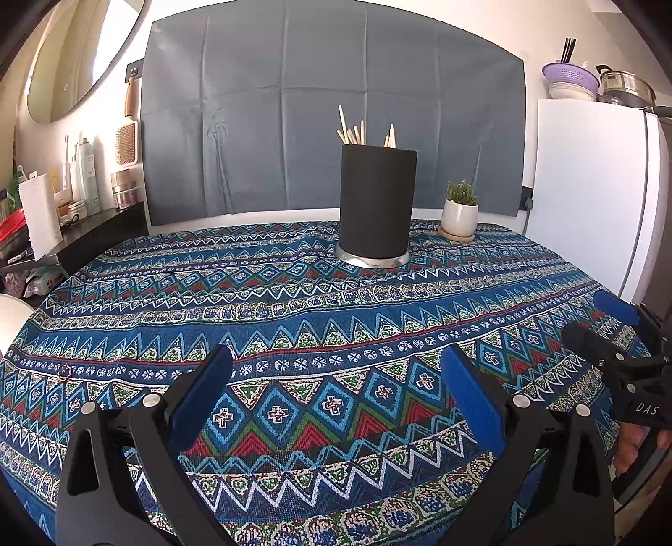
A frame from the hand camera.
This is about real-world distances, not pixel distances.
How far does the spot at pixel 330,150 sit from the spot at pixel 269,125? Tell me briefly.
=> About 158 millimetres.
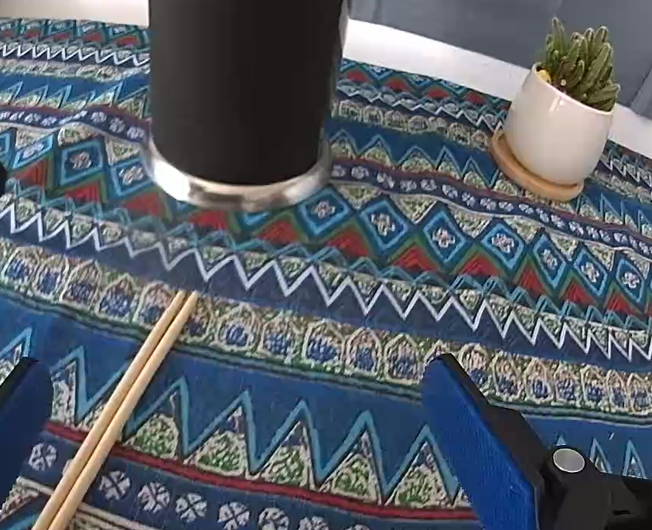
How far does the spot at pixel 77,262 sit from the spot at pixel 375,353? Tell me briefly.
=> About 143 millimetres.
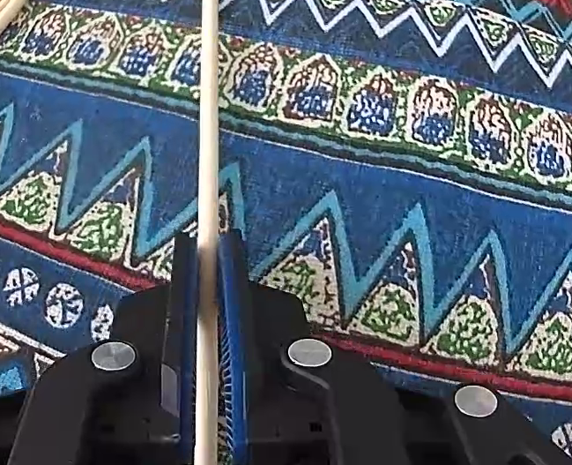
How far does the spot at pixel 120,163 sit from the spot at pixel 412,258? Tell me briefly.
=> About 82 millimetres.
